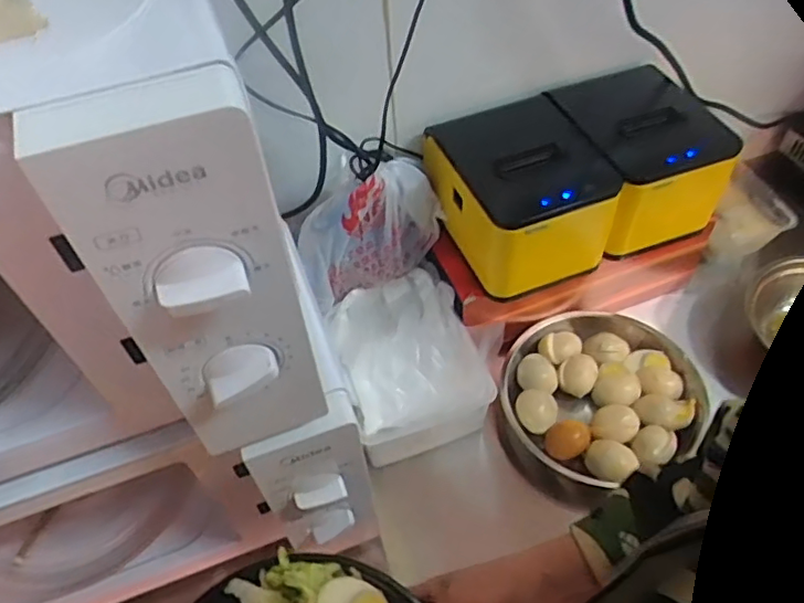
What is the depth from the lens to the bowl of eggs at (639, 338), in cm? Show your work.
Opposite edges: (495, 412), (710, 411)
Actual size parallel to the image plane ≈ 23.6 cm
Apparent size = √((710 - 495)² + (412 - 411)²) = 215 px
Focal length ≈ 630 px
Depth = focal length × actual size / apparent size = 630 × 23.6 / 215 = 69.2 cm
